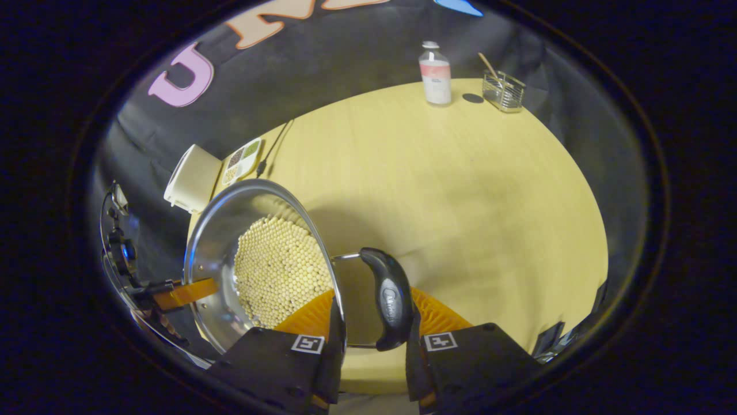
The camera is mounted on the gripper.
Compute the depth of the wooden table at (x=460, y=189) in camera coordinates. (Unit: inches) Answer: 8.1 in.
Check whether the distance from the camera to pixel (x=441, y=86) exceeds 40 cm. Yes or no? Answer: No.
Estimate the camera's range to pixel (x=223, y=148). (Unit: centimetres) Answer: 44.3 cm.
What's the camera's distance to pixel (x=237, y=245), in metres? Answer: 0.217 m.
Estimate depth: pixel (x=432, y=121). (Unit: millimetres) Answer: 269 mm.
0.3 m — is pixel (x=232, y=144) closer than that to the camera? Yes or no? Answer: No.
